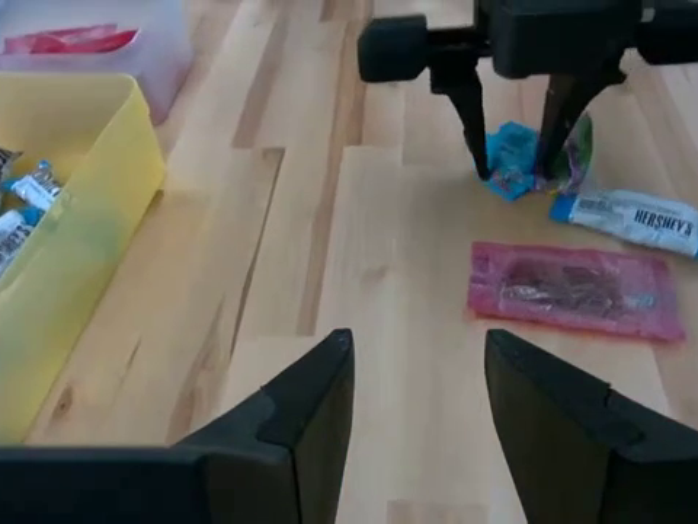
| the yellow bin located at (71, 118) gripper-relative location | left 0.226 metres, up 0.041 metres, forward 0.246 metres |
